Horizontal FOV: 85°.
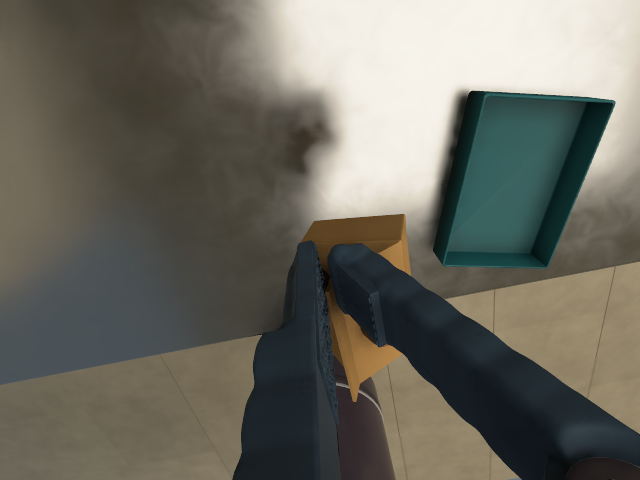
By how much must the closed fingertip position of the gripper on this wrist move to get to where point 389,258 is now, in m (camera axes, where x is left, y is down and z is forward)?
(-0.041, -0.004, 0.008)

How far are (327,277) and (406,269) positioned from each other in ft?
0.203

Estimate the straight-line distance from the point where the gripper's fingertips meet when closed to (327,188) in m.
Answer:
0.356

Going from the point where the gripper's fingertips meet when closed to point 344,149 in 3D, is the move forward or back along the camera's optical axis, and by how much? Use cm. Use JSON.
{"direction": "forward", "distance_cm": 31.6}

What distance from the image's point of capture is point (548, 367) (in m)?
2.047

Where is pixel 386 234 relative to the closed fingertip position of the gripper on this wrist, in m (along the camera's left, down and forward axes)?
(-0.042, -0.018, 0.019)

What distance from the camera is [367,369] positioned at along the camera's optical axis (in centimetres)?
23.2

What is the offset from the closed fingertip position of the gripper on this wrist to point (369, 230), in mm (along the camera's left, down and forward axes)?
(-32, -21, 27)

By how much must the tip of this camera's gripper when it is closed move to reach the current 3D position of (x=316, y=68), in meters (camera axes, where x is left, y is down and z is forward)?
(0.006, -0.246, 0.265)

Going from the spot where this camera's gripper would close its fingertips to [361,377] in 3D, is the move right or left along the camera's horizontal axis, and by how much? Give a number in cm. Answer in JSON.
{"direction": "right", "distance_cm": 2.7}

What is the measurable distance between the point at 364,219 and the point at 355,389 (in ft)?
0.372

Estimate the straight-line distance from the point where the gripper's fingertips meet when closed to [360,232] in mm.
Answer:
43

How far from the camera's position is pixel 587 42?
0.467 m

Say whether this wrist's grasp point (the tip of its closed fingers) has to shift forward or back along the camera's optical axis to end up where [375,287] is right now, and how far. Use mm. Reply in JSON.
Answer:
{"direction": "back", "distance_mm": 55}

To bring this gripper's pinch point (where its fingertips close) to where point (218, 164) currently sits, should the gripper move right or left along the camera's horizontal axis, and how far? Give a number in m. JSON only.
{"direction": "left", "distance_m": 0.154}

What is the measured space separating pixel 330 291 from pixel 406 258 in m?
0.075

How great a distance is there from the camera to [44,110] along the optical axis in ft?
1.568

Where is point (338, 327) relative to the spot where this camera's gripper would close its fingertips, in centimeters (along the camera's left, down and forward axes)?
(-0.9, 3.4, -0.9)

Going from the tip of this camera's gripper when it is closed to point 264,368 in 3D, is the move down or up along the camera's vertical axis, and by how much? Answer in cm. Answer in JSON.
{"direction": "down", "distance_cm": 2.8}

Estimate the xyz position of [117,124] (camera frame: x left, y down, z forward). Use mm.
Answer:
(286, -163, 490)
